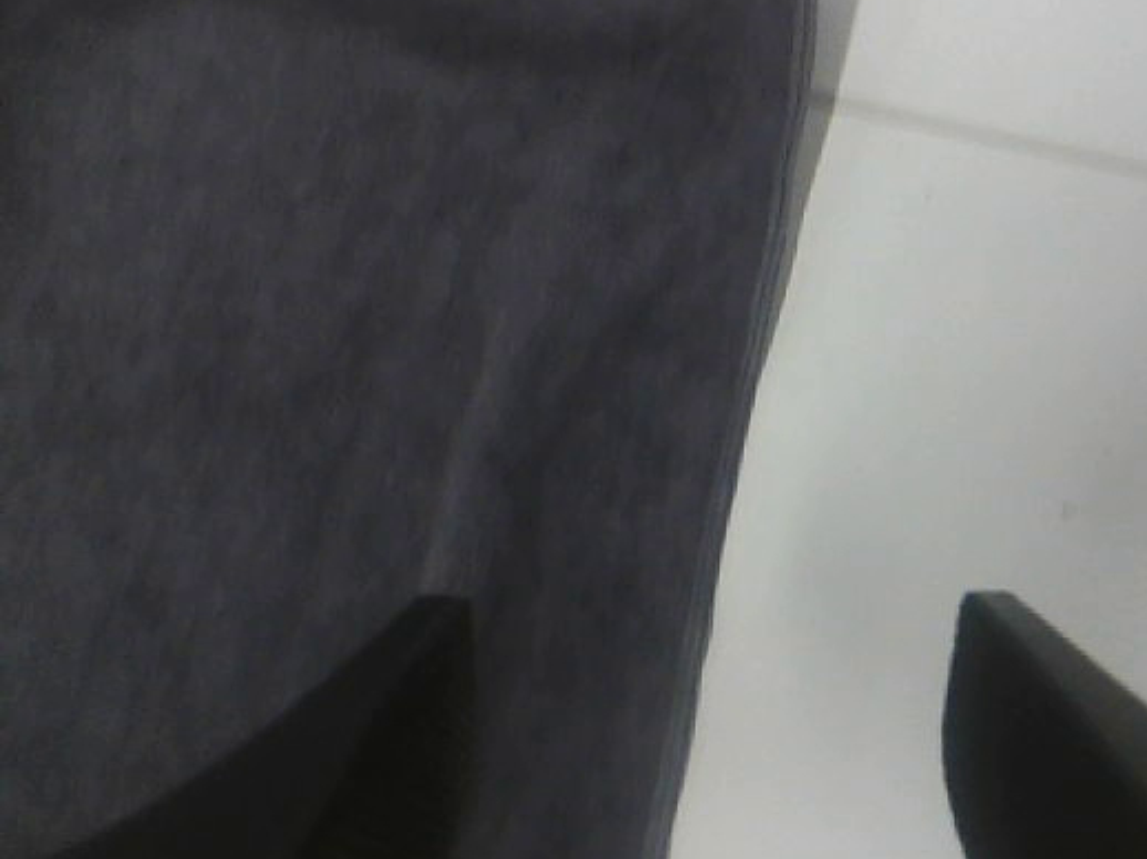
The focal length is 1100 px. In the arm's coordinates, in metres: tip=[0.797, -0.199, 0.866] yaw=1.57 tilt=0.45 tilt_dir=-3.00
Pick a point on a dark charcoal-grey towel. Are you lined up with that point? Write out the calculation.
Dark charcoal-grey towel: at (390, 191)
Where the gripper would land: (736, 569)
Offset right in the image ~ -0.086 m
Offset up in the image ~ 0.092 m
Image right, in the arm's axes = (cos(yaw), sin(yaw)) = (cos(1.57), sin(1.57)) = (0.001, 1.000)
Image up, in the arm's axes = (-sin(yaw), cos(yaw)) = (-1.000, 0.001)
Move = offset right * image right + offset up * image up = -0.086 * (0.001, 1.000) + 0.092 * (-1.000, 0.001) = (-0.092, -0.086) m
New position = tip + move = (0.797, -0.199) + (-0.092, -0.086) = (0.705, -0.285) m
Length of the move = sqrt((-0.092)**2 + (-0.086)**2) = 0.126 m
Lined up (within 0.02 m)? 0.126 >= 0.02, so no
